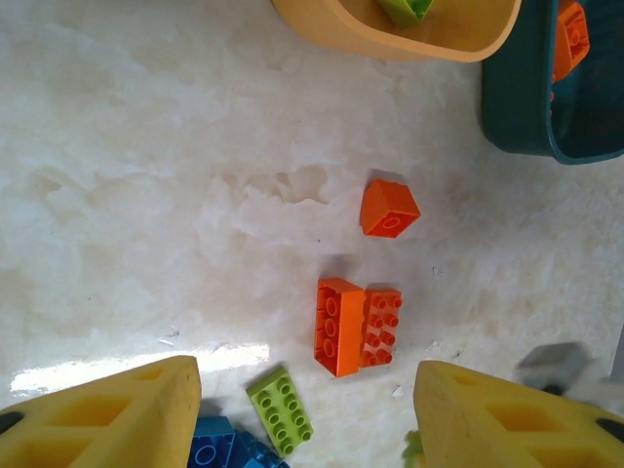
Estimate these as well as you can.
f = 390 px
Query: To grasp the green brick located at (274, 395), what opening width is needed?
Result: 3.0 centimetres.
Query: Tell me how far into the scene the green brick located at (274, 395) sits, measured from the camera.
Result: 27.1 centimetres.
